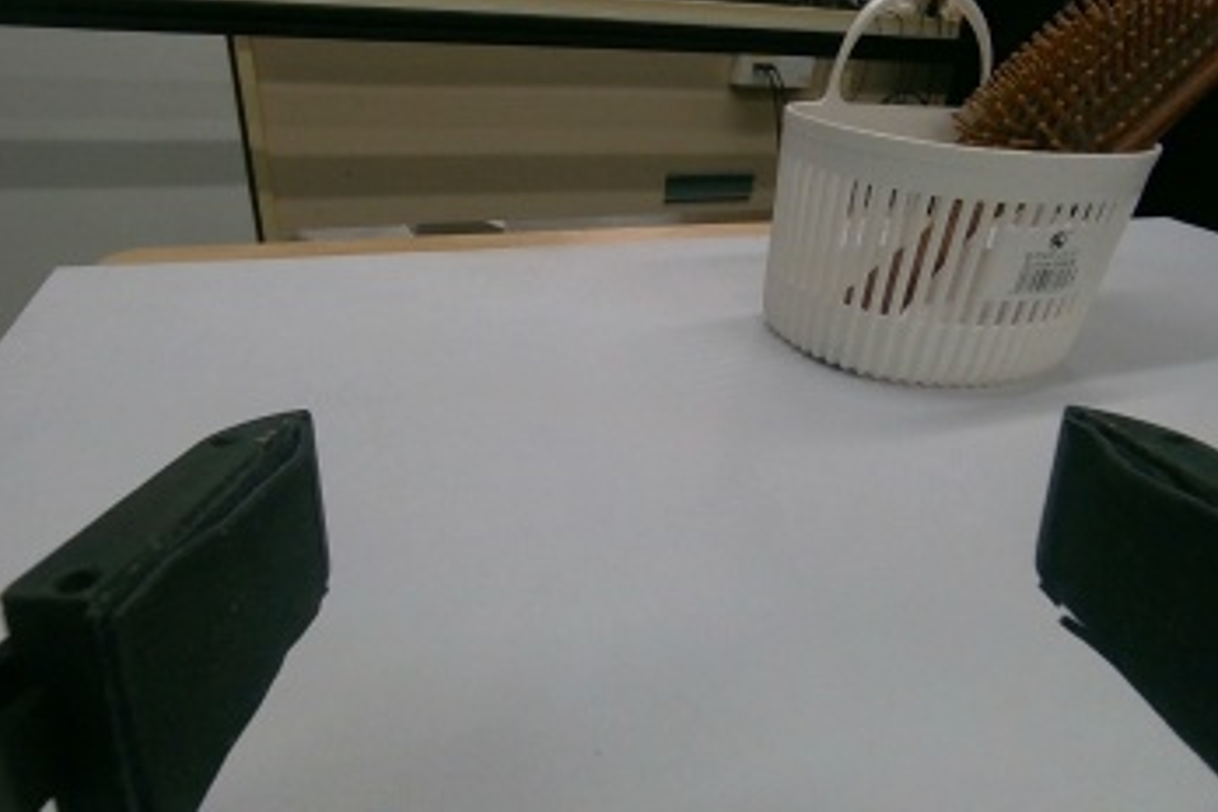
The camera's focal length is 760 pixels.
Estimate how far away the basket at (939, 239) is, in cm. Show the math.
True size: about 14.7 cm
Opposite edges: (784, 125), (1105, 272)
Size in the image = sqrt((1105 - 784)^2 + (272 - 125)^2) = 353 px
Distance from the camera = focal length * true size / size in the image = 760 * 14.7 / 353 = 31.6 cm
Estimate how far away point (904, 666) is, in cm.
19.0
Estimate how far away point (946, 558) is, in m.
0.229
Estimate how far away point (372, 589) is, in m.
0.203
